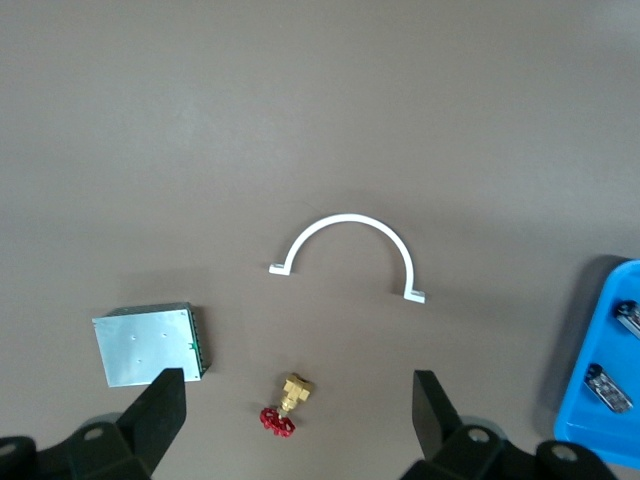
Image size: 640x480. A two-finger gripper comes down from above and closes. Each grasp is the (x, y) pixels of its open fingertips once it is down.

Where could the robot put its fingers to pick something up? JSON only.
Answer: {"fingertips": [[356, 228], [361, 206]]}

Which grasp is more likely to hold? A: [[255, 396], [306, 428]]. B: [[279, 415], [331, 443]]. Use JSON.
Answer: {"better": "A", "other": "finger_hits_object"}

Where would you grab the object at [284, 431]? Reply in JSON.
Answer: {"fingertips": [[275, 393], [302, 406]]}

